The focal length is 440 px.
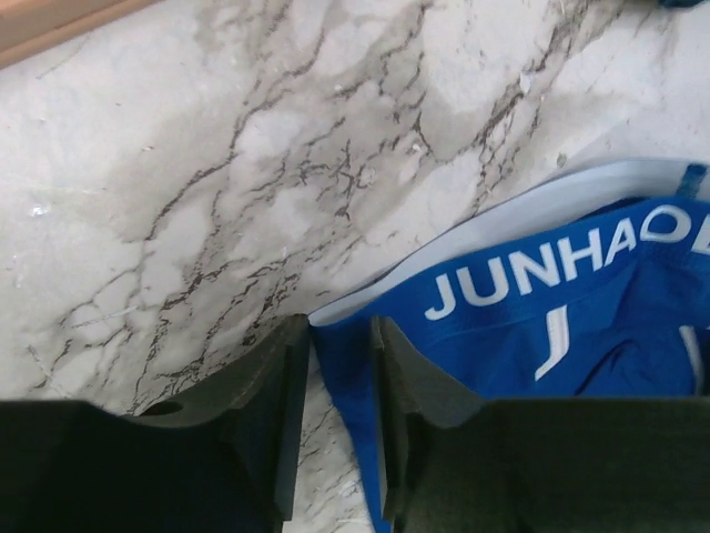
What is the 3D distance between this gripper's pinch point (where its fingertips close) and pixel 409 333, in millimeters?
33

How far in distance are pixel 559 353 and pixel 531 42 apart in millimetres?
131

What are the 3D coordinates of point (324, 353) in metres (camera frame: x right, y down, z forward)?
(-0.012, 0.030, 0.158)

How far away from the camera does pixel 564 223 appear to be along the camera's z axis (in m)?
0.19

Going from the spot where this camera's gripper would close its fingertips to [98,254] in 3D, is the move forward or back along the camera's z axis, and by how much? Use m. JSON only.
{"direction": "back", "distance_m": 0.024}

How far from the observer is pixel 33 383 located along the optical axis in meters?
0.12

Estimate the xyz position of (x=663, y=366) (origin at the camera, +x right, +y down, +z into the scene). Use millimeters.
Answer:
(153, 48, 216)

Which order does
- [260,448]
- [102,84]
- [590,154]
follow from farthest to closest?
[590,154], [102,84], [260,448]

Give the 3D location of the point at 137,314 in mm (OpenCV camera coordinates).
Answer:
(-68, 13, 133)

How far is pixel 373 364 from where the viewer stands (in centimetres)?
14.4

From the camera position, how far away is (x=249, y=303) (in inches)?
5.74

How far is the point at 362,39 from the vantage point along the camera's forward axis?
14.4 cm

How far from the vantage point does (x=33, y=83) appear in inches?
4.42

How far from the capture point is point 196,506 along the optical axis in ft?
0.20

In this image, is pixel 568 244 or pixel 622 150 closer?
pixel 568 244

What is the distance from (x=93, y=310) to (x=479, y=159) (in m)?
0.14

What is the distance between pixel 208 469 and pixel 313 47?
4.93 inches

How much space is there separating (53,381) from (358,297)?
99 millimetres

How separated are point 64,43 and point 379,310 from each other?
0.405 feet

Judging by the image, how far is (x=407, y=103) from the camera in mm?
154

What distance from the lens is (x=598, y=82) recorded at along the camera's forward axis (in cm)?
18.7

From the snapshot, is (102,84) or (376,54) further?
(376,54)

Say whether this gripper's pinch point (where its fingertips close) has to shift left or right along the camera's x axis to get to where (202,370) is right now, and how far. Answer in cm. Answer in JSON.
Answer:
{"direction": "left", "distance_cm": 4.5}

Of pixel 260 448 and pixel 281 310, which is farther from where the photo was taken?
pixel 281 310

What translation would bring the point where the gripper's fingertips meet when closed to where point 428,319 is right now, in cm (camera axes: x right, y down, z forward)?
(3.4, 0.0, 2.1)

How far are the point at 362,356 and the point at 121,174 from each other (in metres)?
0.10

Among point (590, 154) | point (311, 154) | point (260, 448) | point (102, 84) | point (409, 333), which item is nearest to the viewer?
point (260, 448)
